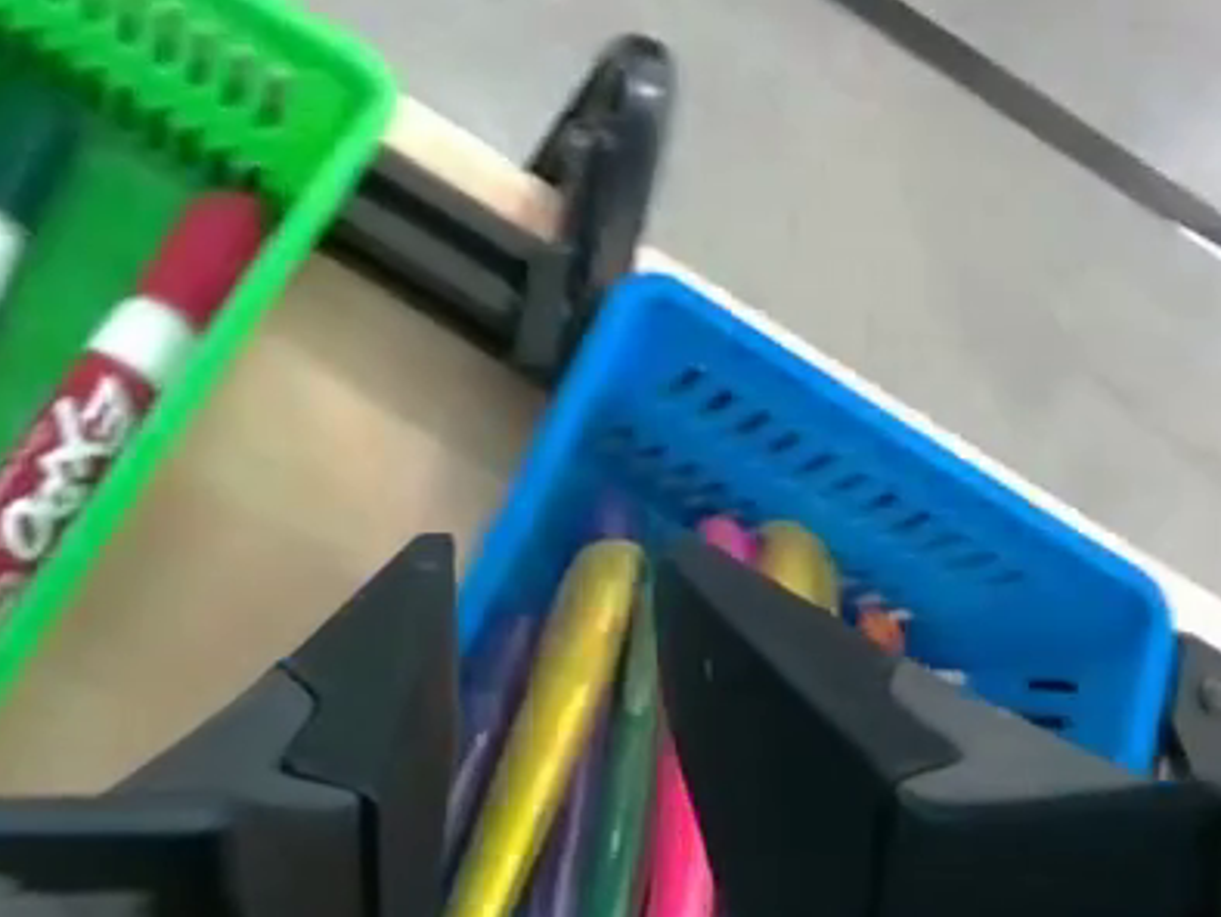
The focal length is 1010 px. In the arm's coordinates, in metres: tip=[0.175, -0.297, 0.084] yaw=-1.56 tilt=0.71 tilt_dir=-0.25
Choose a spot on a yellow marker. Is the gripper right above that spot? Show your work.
Yellow marker: pixel (584, 636)
Where the gripper would land: (446, 648)
Gap right in the picture ≈ 0.026 m
Gap up in the picture ≈ 0.003 m
Picture right, in the arm's axes = (cos(yaw), sin(yaw)) = (cos(-1.56), sin(-1.56)) = (0.011, -1.000)
Picture up, in the arm's axes = (-sin(yaw), cos(yaw)) = (1.000, 0.011)
Move = gap right × picture right + gap up × picture up = 0.026 × (0.011, -1.000) + 0.003 × (1.000, 0.011) = (0.003, -0.026) m
Goal = tip + move = (0.175, -0.297) + (0.003, -0.026) = (0.178, -0.323) m
Length of the move = √(0.003² + (-0.026)²) = 0.026 m
Lined up (within 0.02 m)? 0.026 ≥ 0.02, so no
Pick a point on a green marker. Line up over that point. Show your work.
Green marker: pixel (612, 912)
Where the gripper would land: (446, 648)
Gap right in the picture ≈ 0.030 m
Gap up in the picture ≈ -0.043 m
Picture right, in the arm's axes = (cos(yaw), sin(yaw)) = (cos(-1.56), sin(-1.56)) = (0.011, -1.000)
Picture up, in the arm's axes = (-sin(yaw), cos(yaw)) = (1.000, 0.011)
Move = gap right × picture right + gap up × picture up = 0.030 × (0.011, -1.000) + (-0.043) × (1.000, 0.011) = (-0.043, -0.030) m
Goal = tip + move = (0.175, -0.297) + (-0.043, -0.030) = (0.132, -0.327) m
Length of the move = √((-0.043)² + (-0.030)²) = 0.052 m
Lined up already (within 0.02 m)? 0.052 ≥ 0.02, so no
